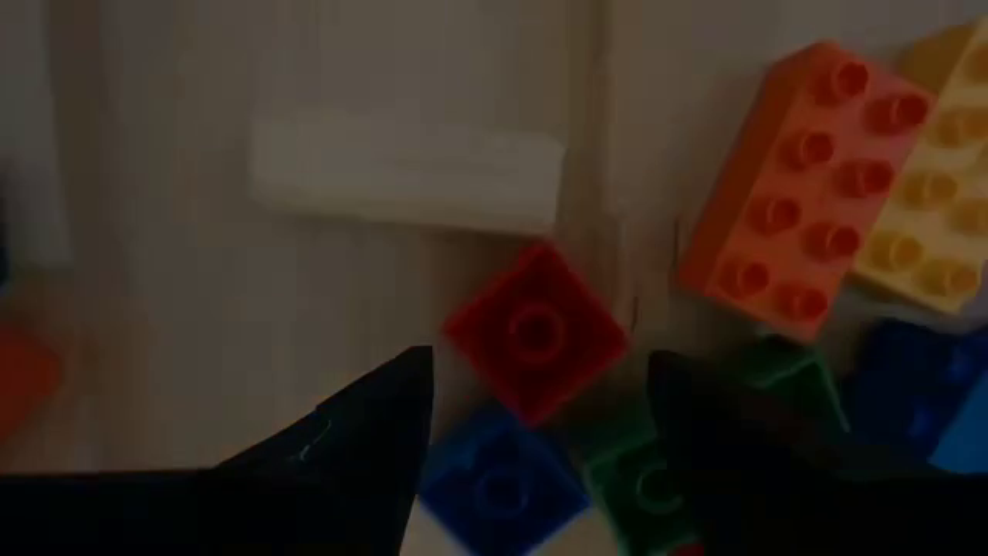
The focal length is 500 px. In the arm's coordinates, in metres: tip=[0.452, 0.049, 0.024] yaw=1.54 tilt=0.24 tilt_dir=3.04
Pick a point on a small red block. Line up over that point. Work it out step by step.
Small red block: at (541, 339)
Going straight down, the gripper lands at: (543, 356)
Gap right in the picture ≈ -0.001 m
Gap up in the picture ≈ 0.004 m
Picture right, in the arm's axes = (cos(yaw), sin(yaw)) = (cos(1.54), sin(1.54)) = (0.031, 1.000)
Picture up, in the arm's axes = (-sin(yaw), cos(yaw)) = (-1.000, 0.031)
Move = gap right * picture right + gap up * picture up = -0.001 * (0.031, 1.000) + 0.004 * (-1.000, 0.031) = (-0.004, -0.001) m
Goal = tip + move = (0.452, 0.049) + (-0.004, -0.001) = (0.448, 0.048) m
Length of the move = sqrt((-0.004)^2 + (-0.001)^2) = 0.004 m
Lined up before the move (within 0.02 m)? 0.004 < 0.02, so yes
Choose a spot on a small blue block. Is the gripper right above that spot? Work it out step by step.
Small blue block: at (502, 493)
Going straight down, the gripper lands at: (543, 356)
Gap right in the picture ≈ -0.010 m
Gap up in the picture ≈ -0.034 m
Picture right, in the arm's axes = (cos(yaw), sin(yaw)) = (cos(1.54), sin(1.54)) = (0.031, 1.000)
Picture up, in the arm's axes = (-sin(yaw), cos(yaw)) = (-1.000, 0.031)
Move = gap right * picture right + gap up * picture up = -0.010 * (0.031, 1.000) + (-0.034) * (-1.000, 0.031) = (0.034, -0.011) m
Goal = tip + move = (0.452, 0.049) + (0.034, -0.011) = (0.486, 0.038) m
Length of the move = sqrt(0.034^2 + (-0.011)^2) = 0.036 m
Lined up (within 0.02 m)? 0.036 >= 0.02, so no
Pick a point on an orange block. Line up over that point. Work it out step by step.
Orange block: at (839, 115)
Going straight down, the gripper lands at: (543, 356)
Gap right in the picture ≈ 0.068 m
Gap up in the picture ≈ 0.056 m
Picture right, in the arm's axes = (cos(yaw), sin(yaw)) = (cos(1.54), sin(1.54)) = (0.031, 1.000)
Picture up, in the arm's axes = (-sin(yaw), cos(yaw)) = (-1.000, 0.031)
Move = gap right * picture right + gap up * picture up = 0.068 * (0.031, 1.000) + 0.056 * (-1.000, 0.031) = (-0.054, 0.070) m
Goal = tip + move = (0.452, 0.049) + (-0.054, 0.070) = (0.398, 0.119) m
Length of the move = sqrt((-0.054)^2 + 0.070^2) = 0.088 m
Lined up before the move (within 0.02 m)? 0.088 >= 0.02, so no
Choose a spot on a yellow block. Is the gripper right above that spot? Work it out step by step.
Yellow block: at (923, 254)
Going straight down, the gripper lands at: (543, 356)
Gap right in the picture ≈ 0.093 m
Gap up in the picture ≈ 0.024 m
Picture right, in the arm's axes = (cos(yaw), sin(yaw)) = (cos(1.54), sin(1.54)) = (0.031, 1.000)
Picture up, in the arm's axes = (-sin(yaw), cos(yaw)) = (-1.000, 0.031)
Move = gap right * picture right + gap up * picture up = 0.093 * (0.031, 1.000) + 0.024 * (-1.000, 0.031) = (-0.021, 0.094) m
Goal = tip + move = (0.452, 0.049) + (-0.021, 0.094) = (0.431, 0.143) m
Length of the move = sqrt((-0.021)^2 + 0.094^2) = 0.096 m
Lined up (within 0.02 m)? 0.096 >= 0.02, so no
